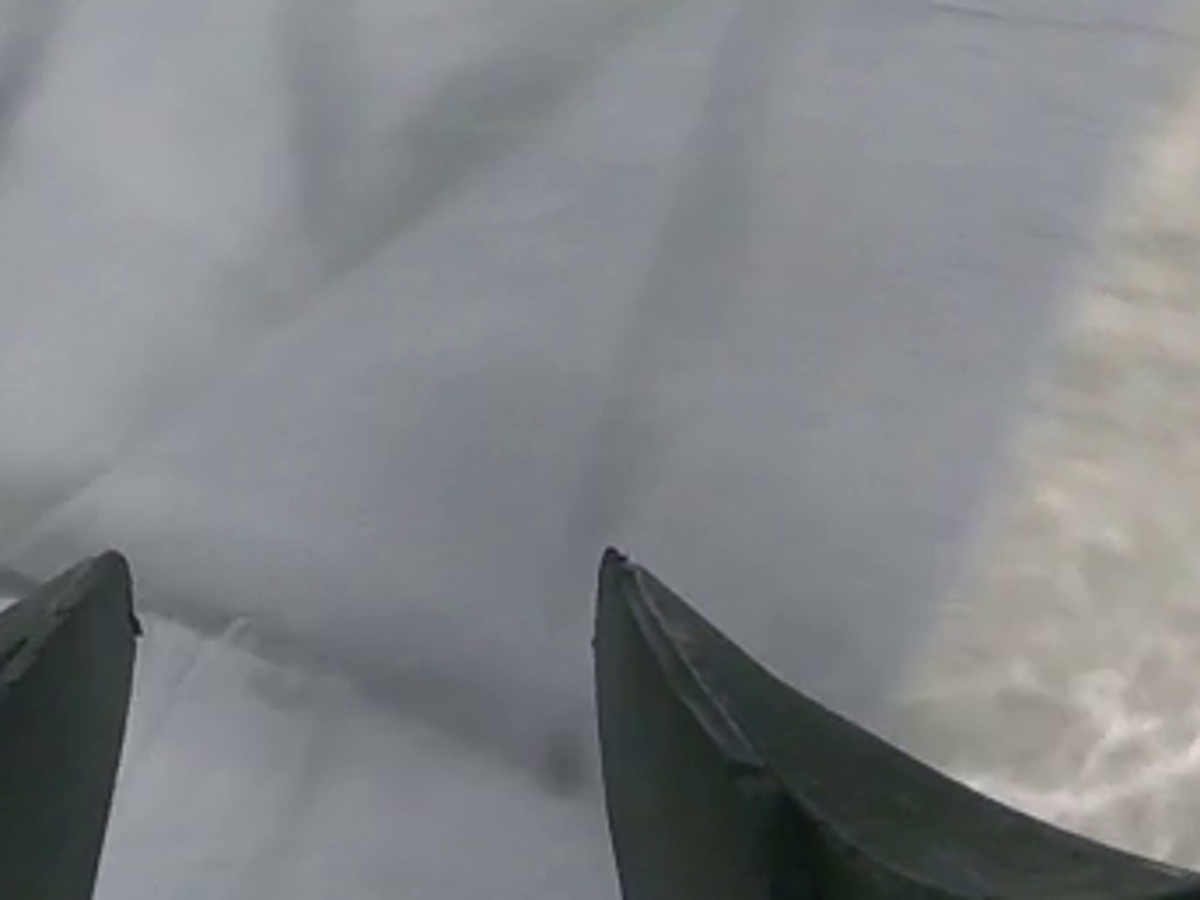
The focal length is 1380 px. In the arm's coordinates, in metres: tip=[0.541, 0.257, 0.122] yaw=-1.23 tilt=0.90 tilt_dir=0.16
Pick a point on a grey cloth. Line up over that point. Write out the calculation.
Grey cloth: pixel (358, 106)
Going straight down, the gripper lands at: (255, 525)
Gap right in the picture ≈ 0.017 m
Gap up in the picture ≈ 0.076 m
Picture right, in the arm's axes = (cos(yaw), sin(yaw)) = (cos(-1.23), sin(-1.23)) = (0.334, -0.942)
Picture up, in the arm's axes = (-sin(yaw), cos(yaw)) = (0.942, 0.334)
Move = gap right * picture right + gap up * picture up = 0.017 * (0.334, -0.942) + 0.076 * (0.942, 0.334) = (0.077, 0.009) m
Goal = tip + move = (0.541, 0.257) + (0.077, 0.009) = (0.618, 0.266) m
Distance to move = sqrt(0.077^2 + 0.009^2) = 0.078 m
Lined up before the move (within 0.02 m)? 0.078 >= 0.02, so no
